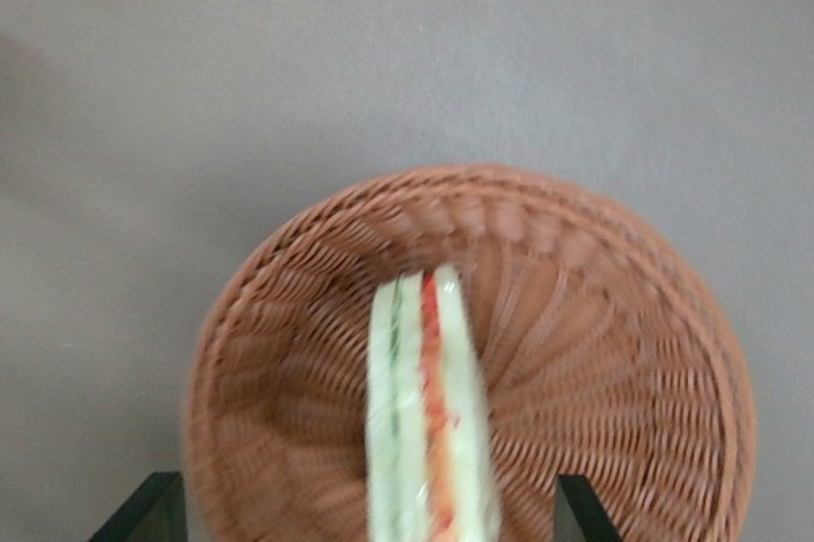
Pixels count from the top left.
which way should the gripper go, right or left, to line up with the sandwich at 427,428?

right

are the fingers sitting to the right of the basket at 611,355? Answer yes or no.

No

